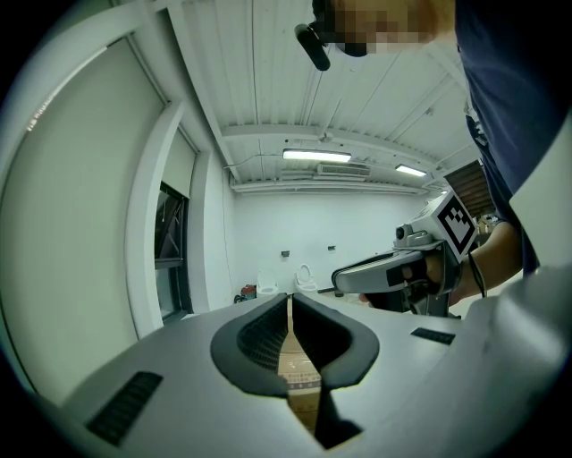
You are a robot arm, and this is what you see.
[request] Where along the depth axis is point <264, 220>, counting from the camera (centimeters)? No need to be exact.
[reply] 302
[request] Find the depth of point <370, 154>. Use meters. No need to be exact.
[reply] 2.35
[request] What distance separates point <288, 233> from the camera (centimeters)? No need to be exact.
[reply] 305
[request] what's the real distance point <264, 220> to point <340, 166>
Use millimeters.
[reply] 2000
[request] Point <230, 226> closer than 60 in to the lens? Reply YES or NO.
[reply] NO
